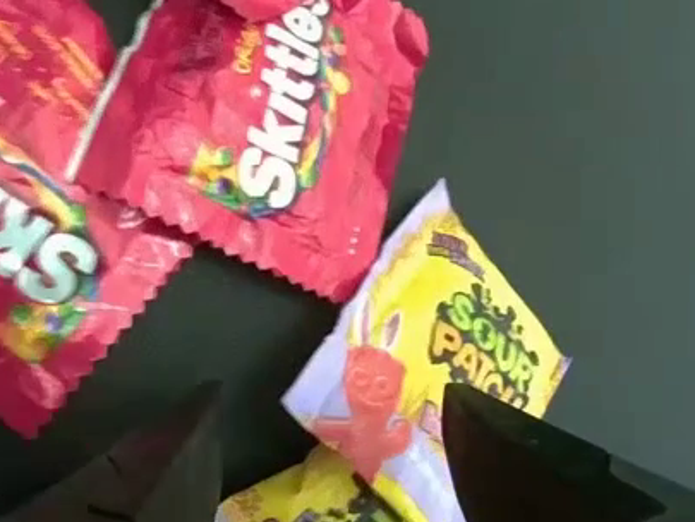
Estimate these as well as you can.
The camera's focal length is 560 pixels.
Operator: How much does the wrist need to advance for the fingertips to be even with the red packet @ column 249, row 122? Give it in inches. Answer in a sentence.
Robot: The remaining forward travel before the fingers are even with the red packet @ column 249, row 122 is 1.2 inches.
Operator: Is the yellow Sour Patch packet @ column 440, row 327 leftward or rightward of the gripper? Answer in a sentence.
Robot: Horizontally, the yellow Sour Patch packet @ column 440, row 327 is offset from the gripper to the right.
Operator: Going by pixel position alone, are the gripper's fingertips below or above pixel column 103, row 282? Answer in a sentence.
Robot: The gripper's fingertips appear below pixel column 103, row 282 in the 2D image.
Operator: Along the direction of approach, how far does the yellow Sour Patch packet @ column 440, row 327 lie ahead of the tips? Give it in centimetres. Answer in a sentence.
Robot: The gripper's remaining advance to be level with the yellow Sour Patch packet @ column 440, row 327 is 3.6 centimetres.
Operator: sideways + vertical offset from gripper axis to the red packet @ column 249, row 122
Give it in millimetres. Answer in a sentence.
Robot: To center the red packet @ column 249, row 122 on the tool axis, the gripper moves 18 millimetres left and 51 millimetres up.
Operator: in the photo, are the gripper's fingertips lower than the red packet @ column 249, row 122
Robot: Yes.
